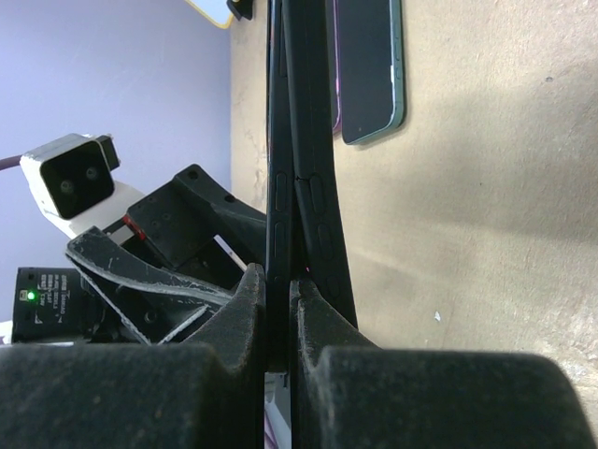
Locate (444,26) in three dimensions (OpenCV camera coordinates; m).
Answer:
(0.081, -0.111, 0.231)

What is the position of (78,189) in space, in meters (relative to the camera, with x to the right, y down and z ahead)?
(-0.140, -0.022, 0.251)

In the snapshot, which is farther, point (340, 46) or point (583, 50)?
point (340, 46)

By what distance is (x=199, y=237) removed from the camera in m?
0.269

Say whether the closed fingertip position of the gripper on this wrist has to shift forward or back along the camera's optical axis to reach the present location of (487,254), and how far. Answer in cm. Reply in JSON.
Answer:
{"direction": "forward", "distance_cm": 6.0}

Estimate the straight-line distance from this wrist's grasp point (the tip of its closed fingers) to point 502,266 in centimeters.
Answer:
11.8

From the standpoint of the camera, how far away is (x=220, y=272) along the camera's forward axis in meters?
0.267

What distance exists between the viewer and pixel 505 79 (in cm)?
19.5

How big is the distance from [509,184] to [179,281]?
16.8cm

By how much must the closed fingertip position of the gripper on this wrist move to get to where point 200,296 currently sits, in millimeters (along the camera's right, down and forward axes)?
(-41, 18, 50)

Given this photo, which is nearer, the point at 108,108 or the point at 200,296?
the point at 200,296

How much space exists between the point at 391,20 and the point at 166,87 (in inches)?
22.44

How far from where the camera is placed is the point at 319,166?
4.55 inches

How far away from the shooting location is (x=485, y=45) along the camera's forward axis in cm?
20.5

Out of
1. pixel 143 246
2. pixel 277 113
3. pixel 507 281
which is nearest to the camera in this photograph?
pixel 277 113

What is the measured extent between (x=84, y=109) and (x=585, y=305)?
75.4 cm

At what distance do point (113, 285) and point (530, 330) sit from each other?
21.4 centimetres

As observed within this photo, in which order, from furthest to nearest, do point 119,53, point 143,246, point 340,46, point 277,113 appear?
1. point 119,53
2. point 340,46
3. point 143,246
4. point 277,113

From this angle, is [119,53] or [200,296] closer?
[200,296]

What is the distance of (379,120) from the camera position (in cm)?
27.6

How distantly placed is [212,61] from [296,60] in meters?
0.712

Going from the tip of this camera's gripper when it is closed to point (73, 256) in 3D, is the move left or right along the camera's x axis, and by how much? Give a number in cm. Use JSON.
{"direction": "left", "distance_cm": 11.6}

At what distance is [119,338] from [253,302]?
10.56 inches

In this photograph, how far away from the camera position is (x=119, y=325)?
1.037ft

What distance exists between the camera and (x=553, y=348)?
17.7 centimetres

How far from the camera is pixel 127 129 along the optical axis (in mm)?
719

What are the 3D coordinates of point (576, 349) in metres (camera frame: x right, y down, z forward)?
(0.113, 0.051, 0.168)
